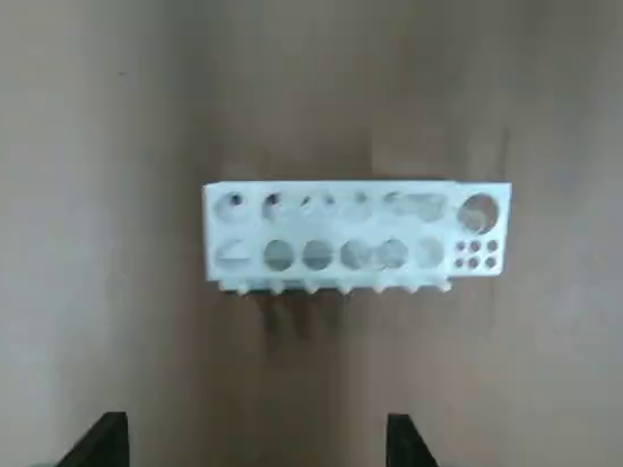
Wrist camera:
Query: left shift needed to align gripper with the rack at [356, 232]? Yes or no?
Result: No
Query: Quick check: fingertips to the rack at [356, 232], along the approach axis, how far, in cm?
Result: About 16.6 cm
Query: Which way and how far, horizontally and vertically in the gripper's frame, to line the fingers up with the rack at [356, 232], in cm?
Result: Right 5.7 cm, up 6.2 cm
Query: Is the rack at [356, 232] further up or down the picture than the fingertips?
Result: Up
